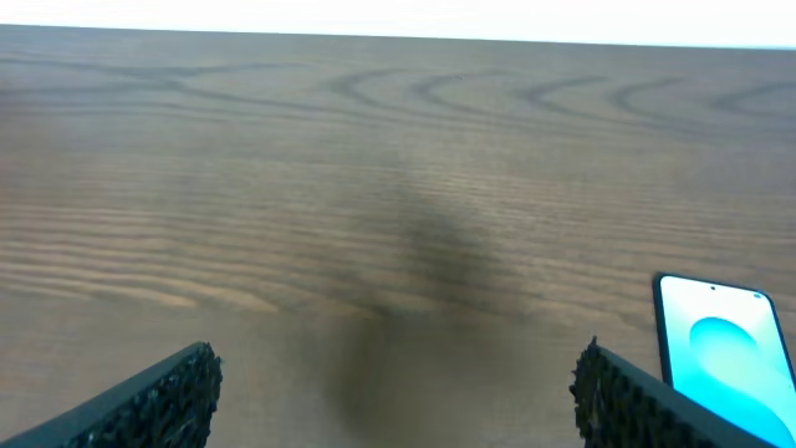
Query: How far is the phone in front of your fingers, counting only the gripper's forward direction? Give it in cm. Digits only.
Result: 12.1
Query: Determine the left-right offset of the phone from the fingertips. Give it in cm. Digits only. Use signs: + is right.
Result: 20.8
